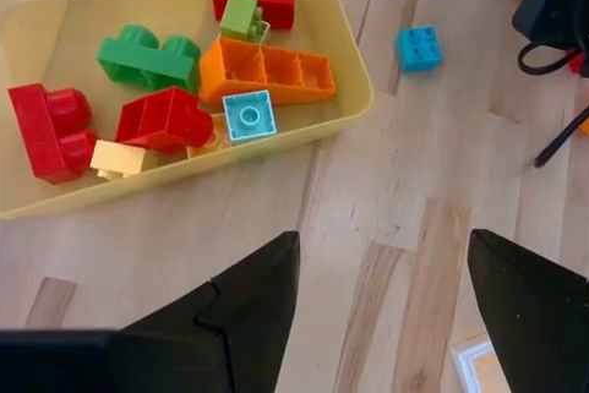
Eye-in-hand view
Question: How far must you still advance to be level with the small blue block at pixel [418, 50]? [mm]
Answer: roughly 264 millimetres

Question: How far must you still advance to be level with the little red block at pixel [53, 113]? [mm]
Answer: roughly 173 millimetres

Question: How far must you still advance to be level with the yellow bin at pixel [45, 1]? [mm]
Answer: roughly 240 millimetres

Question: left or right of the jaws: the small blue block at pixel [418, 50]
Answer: right

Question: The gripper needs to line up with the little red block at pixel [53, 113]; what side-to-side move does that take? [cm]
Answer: left 22 centimetres

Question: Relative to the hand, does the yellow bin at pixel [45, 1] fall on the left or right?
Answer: left

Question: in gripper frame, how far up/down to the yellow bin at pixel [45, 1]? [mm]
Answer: up 79 millimetres

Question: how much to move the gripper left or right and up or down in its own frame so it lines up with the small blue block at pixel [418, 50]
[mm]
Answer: right 46 millimetres / up 41 millimetres

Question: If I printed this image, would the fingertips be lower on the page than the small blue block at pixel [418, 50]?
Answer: yes

